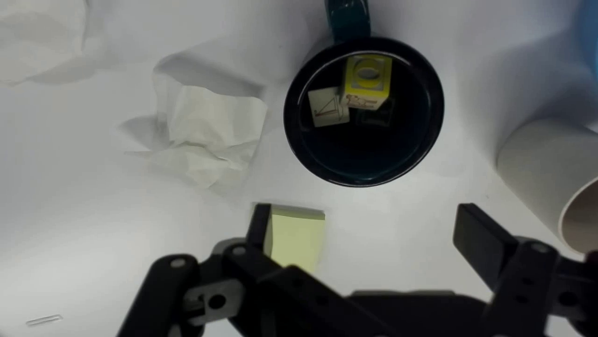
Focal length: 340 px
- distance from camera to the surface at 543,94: 0.306 m
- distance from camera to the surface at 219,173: 0.352 m
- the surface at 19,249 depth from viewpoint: 0.420 m
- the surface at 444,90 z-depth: 0.307 m
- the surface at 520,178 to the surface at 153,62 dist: 0.331 m
